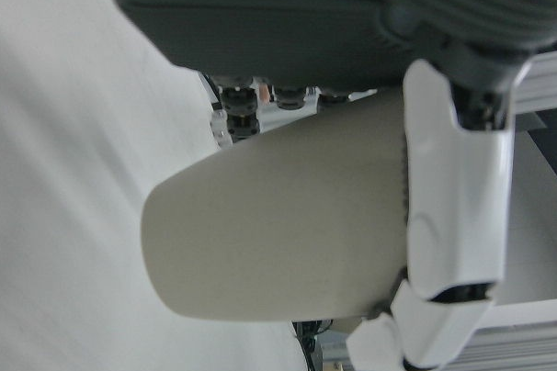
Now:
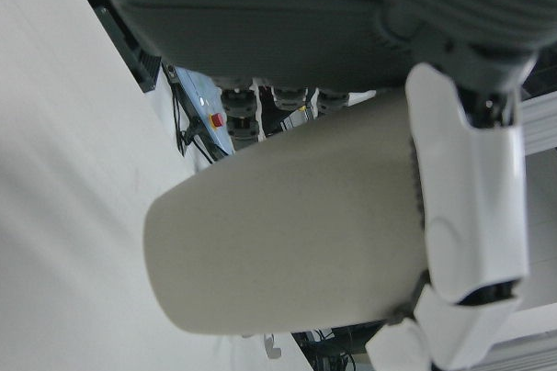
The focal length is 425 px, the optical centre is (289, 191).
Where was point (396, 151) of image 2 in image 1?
moved
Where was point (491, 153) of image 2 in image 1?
moved
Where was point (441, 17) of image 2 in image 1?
on the gripper
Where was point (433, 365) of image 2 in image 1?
on the gripper
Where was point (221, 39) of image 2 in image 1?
on the gripper
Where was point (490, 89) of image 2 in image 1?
on the gripper
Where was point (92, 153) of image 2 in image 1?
out of view
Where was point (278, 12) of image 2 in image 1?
on the gripper
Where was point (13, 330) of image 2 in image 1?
out of view
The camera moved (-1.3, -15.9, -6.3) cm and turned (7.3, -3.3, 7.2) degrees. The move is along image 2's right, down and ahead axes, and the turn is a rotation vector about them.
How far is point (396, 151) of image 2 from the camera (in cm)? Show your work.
Match in image 1: it moved, so can't triangulate
Depth ≈ 9.9 cm
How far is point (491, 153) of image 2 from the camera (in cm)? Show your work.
Match in image 1: it moved, so can't triangulate
Depth ≈ 6.9 cm
